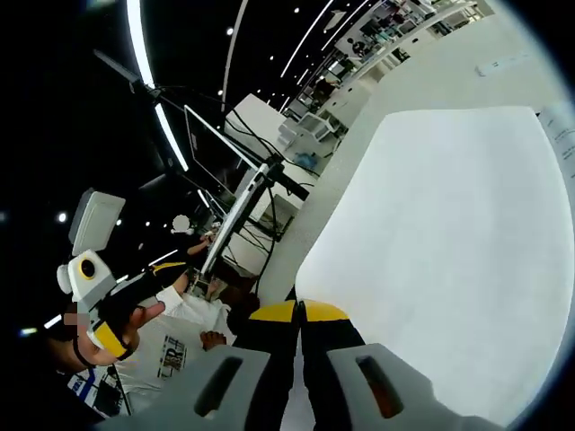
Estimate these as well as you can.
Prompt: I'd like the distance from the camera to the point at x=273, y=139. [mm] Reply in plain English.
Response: The depth is 4034 millimeters.

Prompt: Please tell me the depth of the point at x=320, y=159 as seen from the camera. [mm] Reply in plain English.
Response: It's roughly 3761 millimeters from the lens.

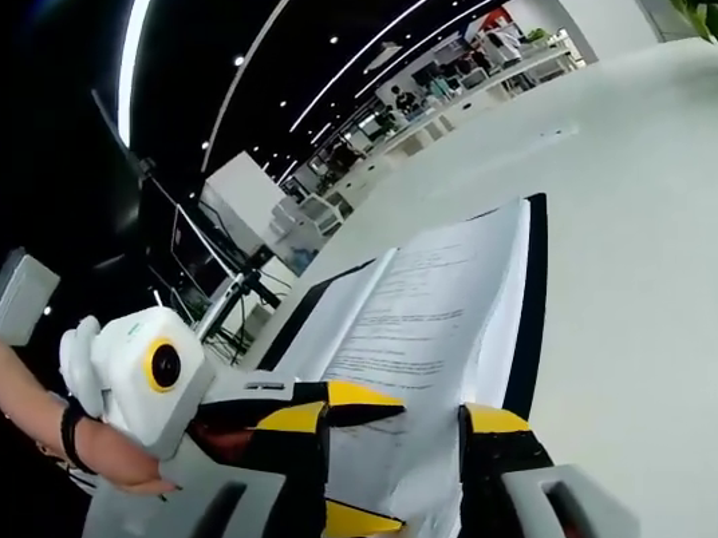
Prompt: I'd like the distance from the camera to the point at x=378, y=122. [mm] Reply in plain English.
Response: The depth is 5379 millimeters.

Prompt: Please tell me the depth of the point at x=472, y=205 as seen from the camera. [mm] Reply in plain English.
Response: It's roughly 333 millimeters from the lens.

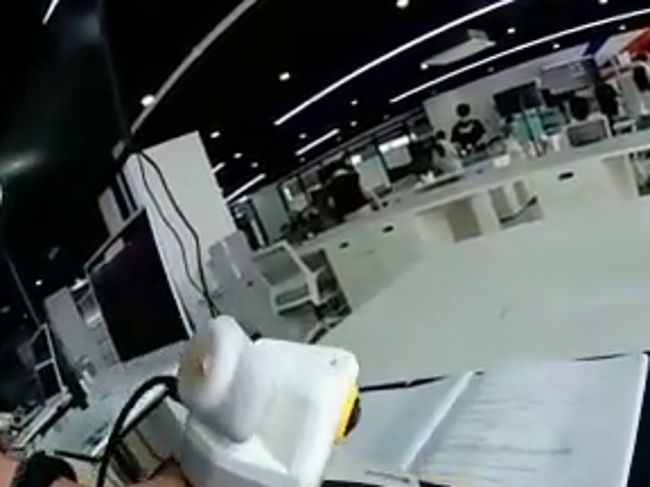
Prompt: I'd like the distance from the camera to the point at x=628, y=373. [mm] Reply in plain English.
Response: The depth is 333 millimeters.

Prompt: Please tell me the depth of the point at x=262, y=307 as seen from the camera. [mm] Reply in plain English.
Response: It's roughly 3973 millimeters from the lens.

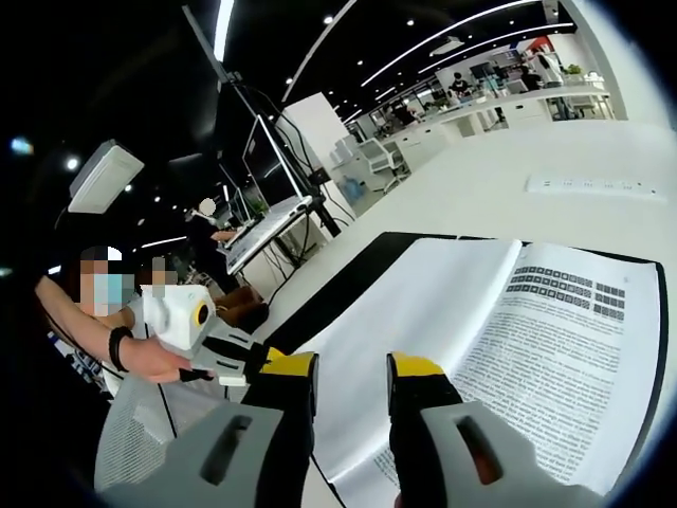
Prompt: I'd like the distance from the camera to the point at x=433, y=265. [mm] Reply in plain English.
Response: The depth is 277 millimeters.

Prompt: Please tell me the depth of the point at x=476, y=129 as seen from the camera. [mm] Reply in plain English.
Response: It's roughly 2322 millimeters from the lens.

